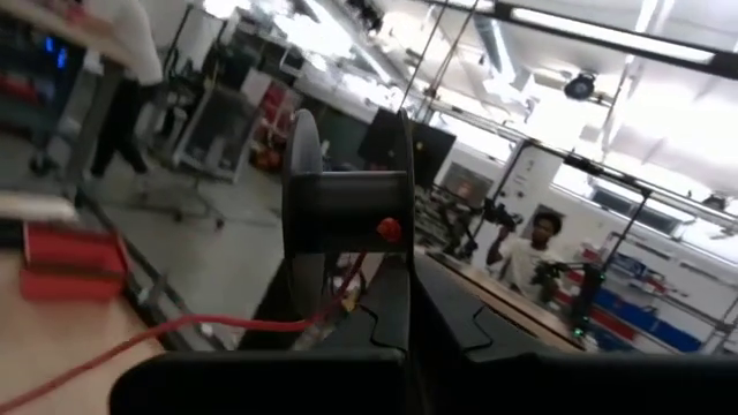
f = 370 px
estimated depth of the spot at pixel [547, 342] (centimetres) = 189
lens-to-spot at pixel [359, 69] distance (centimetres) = 478
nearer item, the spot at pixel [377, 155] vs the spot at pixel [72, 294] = spot at pixel [72, 294]
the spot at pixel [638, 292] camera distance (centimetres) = 363
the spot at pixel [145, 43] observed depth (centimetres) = 224
